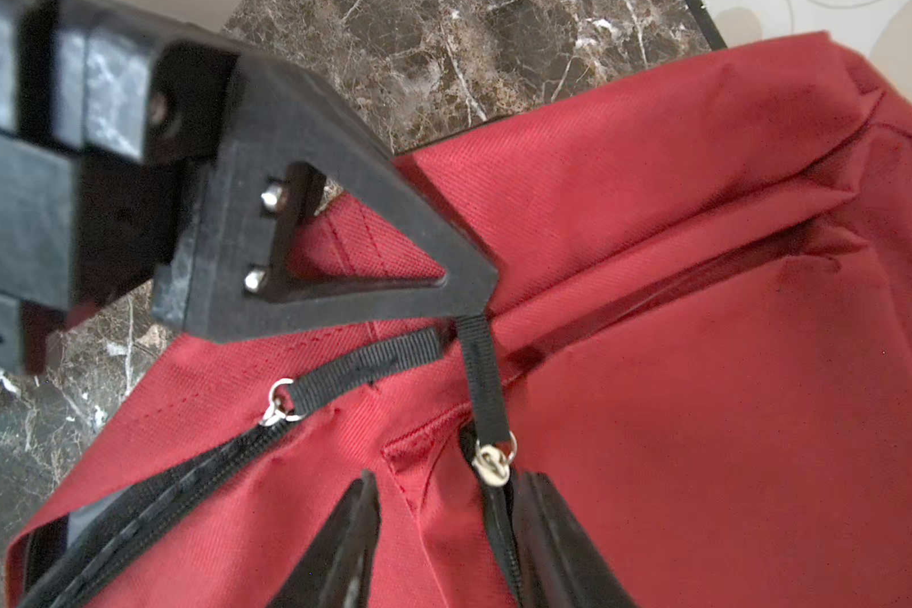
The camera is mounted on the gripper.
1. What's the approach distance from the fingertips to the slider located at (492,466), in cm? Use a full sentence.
Moving straight along its axis, the tool tip reaches the level of the slider located at (492,466) after 1.8 cm.
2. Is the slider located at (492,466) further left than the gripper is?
No
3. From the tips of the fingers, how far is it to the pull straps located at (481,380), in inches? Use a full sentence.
The pull straps located at (481,380) is located 1.3 in from the end effector's fingertips.
